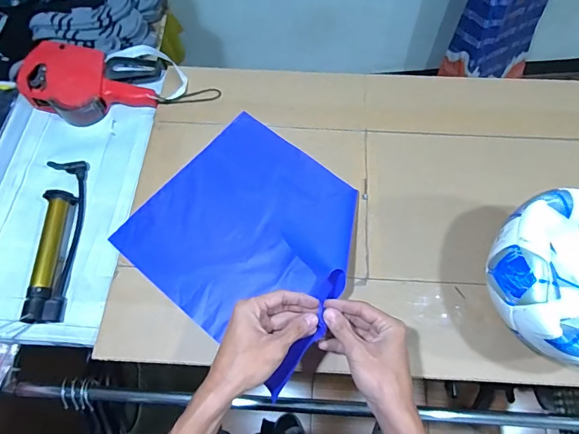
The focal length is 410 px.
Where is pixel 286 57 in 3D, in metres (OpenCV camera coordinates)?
(-0.012, -0.724, 1.853)

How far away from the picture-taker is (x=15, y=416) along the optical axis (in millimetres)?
1317

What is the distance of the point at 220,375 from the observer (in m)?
0.42

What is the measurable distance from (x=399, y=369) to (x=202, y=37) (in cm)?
166.1

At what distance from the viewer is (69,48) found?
2.401 ft

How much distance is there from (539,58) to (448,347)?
171.4 centimetres

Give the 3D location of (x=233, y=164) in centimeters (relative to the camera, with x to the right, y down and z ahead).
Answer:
(-8.9, -8.5, 66.3)

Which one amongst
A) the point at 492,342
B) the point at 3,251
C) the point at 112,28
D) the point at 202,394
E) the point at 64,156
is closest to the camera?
the point at 202,394

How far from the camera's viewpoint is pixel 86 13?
0.88 metres

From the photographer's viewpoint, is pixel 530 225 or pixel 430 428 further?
pixel 430 428

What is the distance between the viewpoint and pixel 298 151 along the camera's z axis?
0.66 meters

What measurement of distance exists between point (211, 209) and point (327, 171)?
189mm

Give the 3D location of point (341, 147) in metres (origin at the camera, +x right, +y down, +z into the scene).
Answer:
(0.086, -0.115, 0.664)

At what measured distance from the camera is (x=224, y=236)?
619 mm

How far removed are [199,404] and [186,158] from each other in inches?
15.58

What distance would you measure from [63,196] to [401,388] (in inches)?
21.52

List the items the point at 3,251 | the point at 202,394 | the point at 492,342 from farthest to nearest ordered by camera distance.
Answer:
1. the point at 3,251
2. the point at 492,342
3. the point at 202,394

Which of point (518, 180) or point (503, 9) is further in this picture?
point (503, 9)

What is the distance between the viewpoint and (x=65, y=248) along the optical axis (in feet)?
2.02

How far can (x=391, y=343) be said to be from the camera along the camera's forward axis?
44.2 cm

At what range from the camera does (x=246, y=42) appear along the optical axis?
1.79 m

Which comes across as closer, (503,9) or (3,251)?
(3,251)

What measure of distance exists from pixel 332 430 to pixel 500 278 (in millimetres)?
1093
